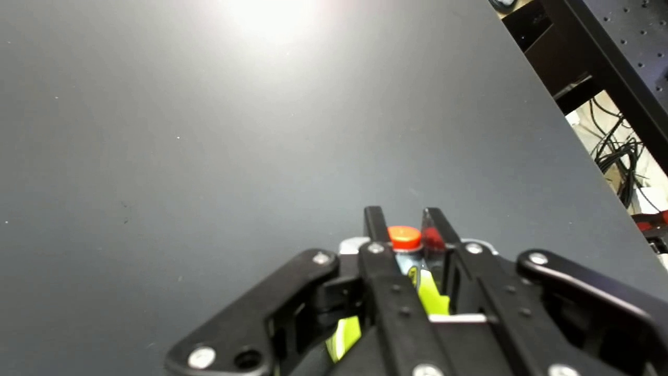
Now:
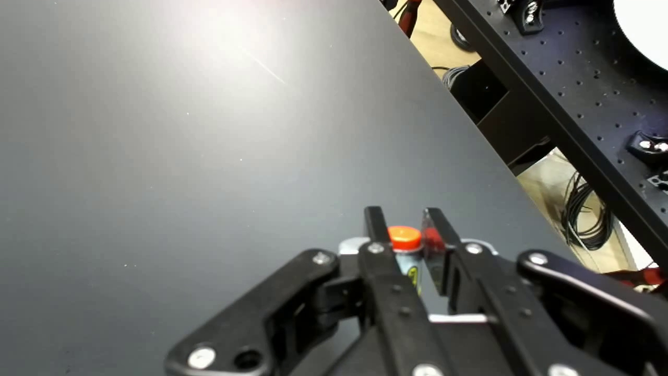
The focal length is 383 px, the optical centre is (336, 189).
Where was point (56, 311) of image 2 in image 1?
[115, 171]
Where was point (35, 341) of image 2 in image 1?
[97, 194]
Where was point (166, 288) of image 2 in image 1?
[214, 162]
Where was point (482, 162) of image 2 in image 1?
[520, 79]
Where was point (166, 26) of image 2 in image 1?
out of view
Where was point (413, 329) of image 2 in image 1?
on the gripper
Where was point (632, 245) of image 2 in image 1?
hidden
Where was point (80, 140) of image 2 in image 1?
[138, 22]
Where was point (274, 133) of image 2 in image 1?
[321, 33]
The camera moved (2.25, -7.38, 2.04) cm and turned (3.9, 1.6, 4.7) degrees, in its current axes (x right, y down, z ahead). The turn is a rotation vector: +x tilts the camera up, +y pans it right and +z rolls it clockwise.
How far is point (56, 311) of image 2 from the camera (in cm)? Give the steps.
In image 1: (115, 171)
Lens distortion: small
Corrected for the turn = (115, 171) rotated by (-3.9, -1.6, -4.7) degrees = (101, 216)
Disparity in y = 216 - 311 = -95 px
Pixels from centre = 216 - 189 = 27 px
Depth = (focal length × move down - pixels from centre × move ahead) / disparity = (383 × (-7.38) - 27 × 2.04) / (-95) = (-2826.54 - 55.08) / (-95) = -2881.62 / (-95) = 30.3 cm
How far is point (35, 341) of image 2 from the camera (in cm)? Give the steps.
In image 1: (97, 194)
Lens distortion: small
Corrected for the turn = (97, 194) rotated by (-3.9, -1.6, -4.7) degrees = (83, 241)
Disparity in y = 241 - 341 = -100 px
Pixels from centre = 241 - 189 = 52 px
Depth = (focal length × move down - pixels from centre × move ahead) / disparity = (383 × (-7.38) - 52 × 2.04) / (-100) = (-2826.54 - 106.08) / (-100) = -2932.62 / (-100) = 29.3 cm
